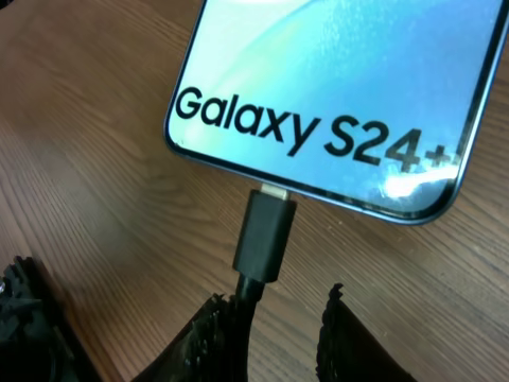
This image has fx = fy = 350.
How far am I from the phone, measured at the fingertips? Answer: 61 millimetres
